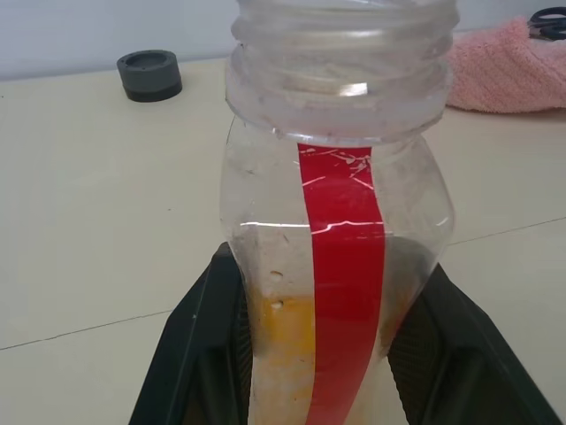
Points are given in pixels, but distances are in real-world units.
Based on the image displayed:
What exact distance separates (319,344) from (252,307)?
1.5 centimetres

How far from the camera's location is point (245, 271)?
6.8cm

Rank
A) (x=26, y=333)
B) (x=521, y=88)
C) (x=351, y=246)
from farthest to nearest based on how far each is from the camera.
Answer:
(x=521, y=88) → (x=26, y=333) → (x=351, y=246)

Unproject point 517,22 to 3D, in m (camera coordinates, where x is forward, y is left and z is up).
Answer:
(0.290, -0.197, 0.160)

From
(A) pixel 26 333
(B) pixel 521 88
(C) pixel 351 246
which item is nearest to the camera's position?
(C) pixel 351 246

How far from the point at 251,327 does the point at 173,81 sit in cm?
36.7

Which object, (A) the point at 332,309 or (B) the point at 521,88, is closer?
(A) the point at 332,309

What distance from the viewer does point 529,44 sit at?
0.288 m

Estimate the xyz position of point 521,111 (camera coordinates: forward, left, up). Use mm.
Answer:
(340, -234, 99)

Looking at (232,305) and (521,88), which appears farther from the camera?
(521,88)

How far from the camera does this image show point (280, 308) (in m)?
0.065

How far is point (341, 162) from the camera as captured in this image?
68 mm

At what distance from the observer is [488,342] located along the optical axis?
6.3 cm

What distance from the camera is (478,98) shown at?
0.335 metres

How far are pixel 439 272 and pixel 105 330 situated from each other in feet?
0.569

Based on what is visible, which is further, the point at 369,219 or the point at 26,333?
the point at 26,333

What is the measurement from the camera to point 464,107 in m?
0.347

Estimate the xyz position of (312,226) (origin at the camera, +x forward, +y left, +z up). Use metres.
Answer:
(0.059, -0.005, -0.002)

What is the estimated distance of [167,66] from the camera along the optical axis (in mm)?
370

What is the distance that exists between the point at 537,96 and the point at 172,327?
390 millimetres

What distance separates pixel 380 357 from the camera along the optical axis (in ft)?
0.229

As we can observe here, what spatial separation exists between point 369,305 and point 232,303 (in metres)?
0.025
